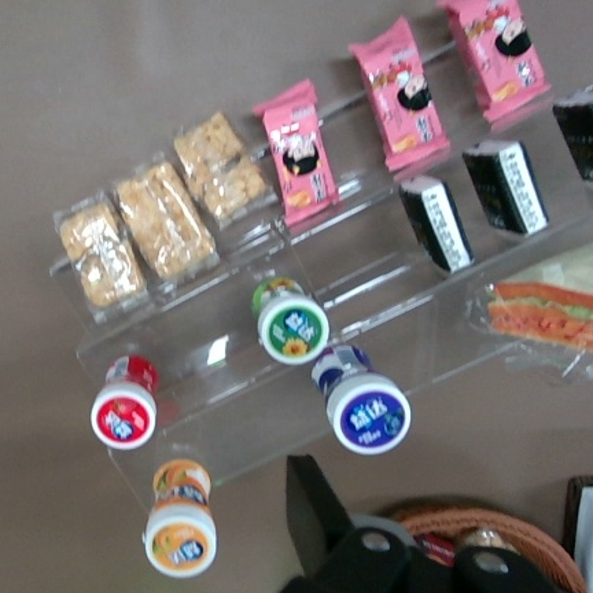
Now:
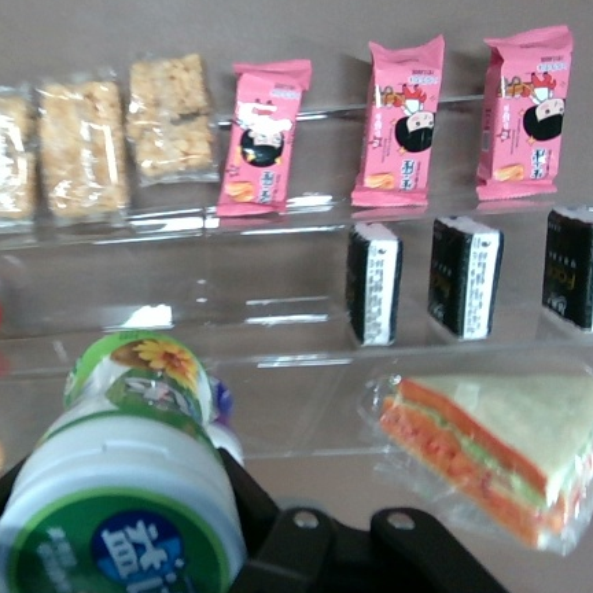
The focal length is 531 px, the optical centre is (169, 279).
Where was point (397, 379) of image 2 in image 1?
[491, 287]
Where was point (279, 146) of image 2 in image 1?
[314, 153]
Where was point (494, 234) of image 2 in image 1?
[515, 145]
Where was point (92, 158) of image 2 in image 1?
[174, 223]
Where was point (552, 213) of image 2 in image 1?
[554, 107]
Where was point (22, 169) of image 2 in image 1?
[125, 255]
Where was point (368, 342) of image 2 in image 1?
[454, 268]
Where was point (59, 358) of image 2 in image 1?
[214, 388]
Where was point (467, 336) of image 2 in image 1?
[531, 231]
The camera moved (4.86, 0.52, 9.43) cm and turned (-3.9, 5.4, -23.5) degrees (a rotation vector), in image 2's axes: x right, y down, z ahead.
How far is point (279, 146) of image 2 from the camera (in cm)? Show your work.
Match in image 1: (314, 153)
Lens distortion: small
Corrected for the turn = (314, 153) rotated by (3.9, -5.4, 23.5) degrees = (309, 177)
Shift in y = 177 - 146 = 31 px
Pixels from centre = 177 - 279 = -102 px
Depth = (focal length × move down - pixels from centre × move ahead) / shift = (531 × 0.52 - (-102) × 9.43) / 31 = (276.12 - (-961.86)) / 31 = 1237.98 / 31 = 39.9 cm
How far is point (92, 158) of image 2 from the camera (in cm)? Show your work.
Match in image 1: (174, 223)
Lens distortion: small
Corrected for the turn = (174, 223) rotated by (3.9, -5.4, 23.5) degrees = (155, 184)
Shift in x = 155 - 92 = 63 px
Pixels from centre = 155 - 169 = -14 px
Depth = (focal length × move right - pixels from centre × move ahead) / shift = (531 × 4.86 - (-14) × 9.43) / 63 = (2580.66 - (-132.02)) / 63 = 2712.68 / 63 = 43.1 cm
